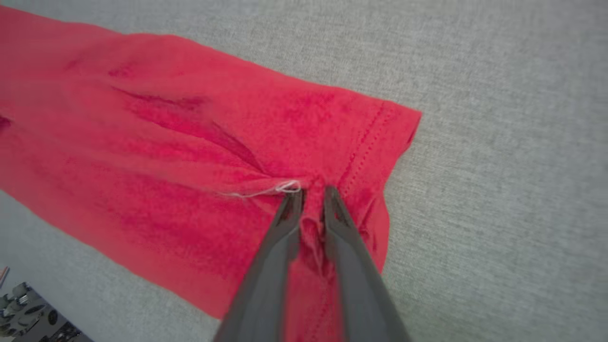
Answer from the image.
Taking depth into account, the surface at column 281, row 90 and the surface at column 523, row 302 are 145 millimetres apart.
The photo places the surface at column 462, row 118 at a depth of 109 millimetres.
Between the surface at column 52, row 139 and the surface at column 281, row 90, the object deeper in the scene is the surface at column 52, row 139.
From the lens, the surface at column 189, row 144 is about 133 millimetres away.
From the viewpoint of this photo, the surface at column 319, row 111 is 118 millimetres away.
